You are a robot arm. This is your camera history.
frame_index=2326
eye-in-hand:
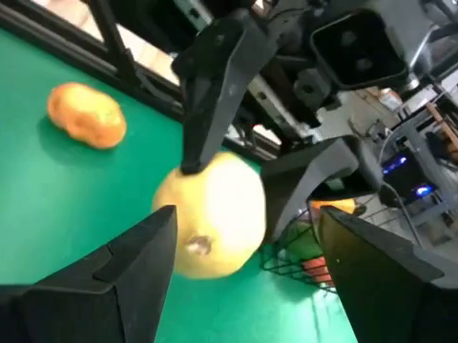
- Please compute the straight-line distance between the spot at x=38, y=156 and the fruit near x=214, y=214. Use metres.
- 0.30 meters
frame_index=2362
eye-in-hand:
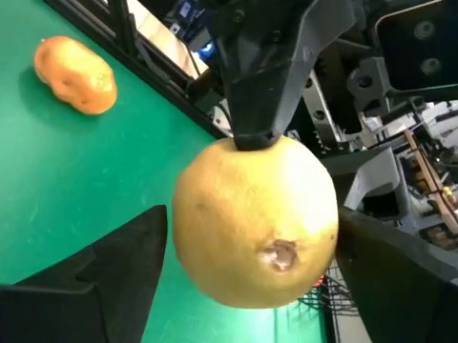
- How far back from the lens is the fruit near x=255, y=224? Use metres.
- 0.08 meters
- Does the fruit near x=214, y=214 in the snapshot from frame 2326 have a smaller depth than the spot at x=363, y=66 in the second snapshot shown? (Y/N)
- Y
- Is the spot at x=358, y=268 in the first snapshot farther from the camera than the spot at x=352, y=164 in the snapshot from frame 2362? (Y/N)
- N
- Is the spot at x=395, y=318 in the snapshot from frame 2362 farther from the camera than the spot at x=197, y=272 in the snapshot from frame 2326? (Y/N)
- N
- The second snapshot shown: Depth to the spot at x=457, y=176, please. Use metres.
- 3.69 meters
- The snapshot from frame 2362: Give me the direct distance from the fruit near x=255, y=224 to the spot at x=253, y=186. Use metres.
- 0.01 meters
